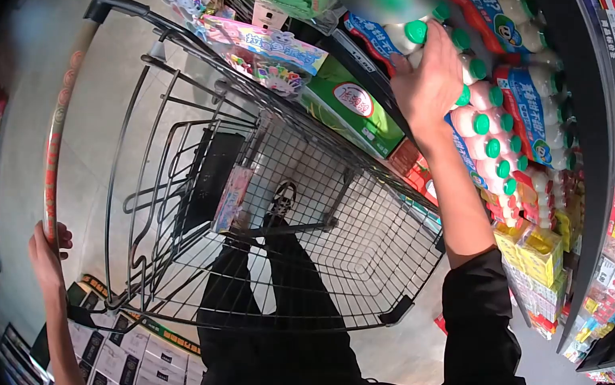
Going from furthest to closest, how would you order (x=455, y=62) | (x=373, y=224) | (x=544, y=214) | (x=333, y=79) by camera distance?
(x=373, y=224), (x=333, y=79), (x=544, y=214), (x=455, y=62)

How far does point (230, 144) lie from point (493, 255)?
20.03 inches

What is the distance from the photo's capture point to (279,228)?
0.734m

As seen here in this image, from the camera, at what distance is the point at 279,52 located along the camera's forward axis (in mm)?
308

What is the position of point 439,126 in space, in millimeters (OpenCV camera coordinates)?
(162, -84, 268)

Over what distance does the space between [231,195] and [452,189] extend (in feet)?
1.626

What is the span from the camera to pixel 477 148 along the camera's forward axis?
0.323 metres

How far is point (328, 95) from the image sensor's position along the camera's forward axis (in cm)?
57.8

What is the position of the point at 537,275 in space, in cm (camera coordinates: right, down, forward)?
(60.5, 22.6, 40.9)

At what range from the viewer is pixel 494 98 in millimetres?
278

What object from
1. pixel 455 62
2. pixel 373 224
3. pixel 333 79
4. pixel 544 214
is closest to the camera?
pixel 455 62

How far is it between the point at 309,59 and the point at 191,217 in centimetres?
36.3

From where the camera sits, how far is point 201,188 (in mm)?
459

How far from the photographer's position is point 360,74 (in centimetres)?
37.3

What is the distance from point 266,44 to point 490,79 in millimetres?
361

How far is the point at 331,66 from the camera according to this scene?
0.552 m

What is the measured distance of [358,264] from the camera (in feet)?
2.492

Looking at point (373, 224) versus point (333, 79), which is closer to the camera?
point (333, 79)

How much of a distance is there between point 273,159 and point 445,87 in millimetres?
506

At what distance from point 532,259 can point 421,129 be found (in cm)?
46.0

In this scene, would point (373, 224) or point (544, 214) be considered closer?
point (544, 214)

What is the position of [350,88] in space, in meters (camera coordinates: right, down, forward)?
(0.103, -0.260, 0.574)
